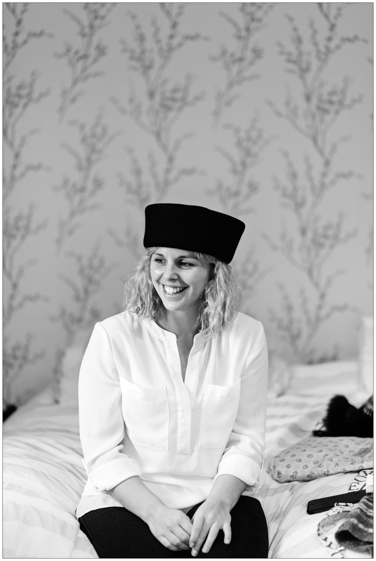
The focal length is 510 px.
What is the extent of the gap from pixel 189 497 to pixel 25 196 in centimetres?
212

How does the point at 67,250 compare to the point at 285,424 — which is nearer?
the point at 285,424

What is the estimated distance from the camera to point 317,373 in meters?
2.90

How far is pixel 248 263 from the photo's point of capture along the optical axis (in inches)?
125

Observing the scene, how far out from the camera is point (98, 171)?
3.05m

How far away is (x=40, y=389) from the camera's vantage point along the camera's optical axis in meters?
3.07

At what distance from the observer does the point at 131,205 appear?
3.09m

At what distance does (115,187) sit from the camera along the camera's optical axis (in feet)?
10.1

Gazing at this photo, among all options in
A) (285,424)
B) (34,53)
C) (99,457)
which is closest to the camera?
(99,457)

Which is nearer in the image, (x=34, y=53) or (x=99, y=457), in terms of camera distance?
(x=99, y=457)

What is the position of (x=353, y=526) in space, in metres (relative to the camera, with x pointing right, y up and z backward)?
(0.39, -0.58, -1.20)

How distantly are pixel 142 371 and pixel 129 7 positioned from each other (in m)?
2.43

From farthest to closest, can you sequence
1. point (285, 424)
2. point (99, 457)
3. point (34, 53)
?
point (34, 53)
point (285, 424)
point (99, 457)

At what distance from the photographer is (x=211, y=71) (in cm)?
307

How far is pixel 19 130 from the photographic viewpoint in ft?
9.67

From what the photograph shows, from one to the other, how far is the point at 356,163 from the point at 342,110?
33 cm

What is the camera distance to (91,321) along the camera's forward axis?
311 cm

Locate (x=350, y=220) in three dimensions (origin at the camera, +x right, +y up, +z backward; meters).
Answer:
(1.01, 0.37, -3.18)

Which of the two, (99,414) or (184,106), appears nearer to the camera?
(99,414)

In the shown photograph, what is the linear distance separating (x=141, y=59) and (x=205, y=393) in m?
2.32

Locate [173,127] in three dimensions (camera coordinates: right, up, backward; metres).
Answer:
(-0.09, 0.92, -3.09)

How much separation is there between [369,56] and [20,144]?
7.02ft

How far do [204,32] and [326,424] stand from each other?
2.33 meters
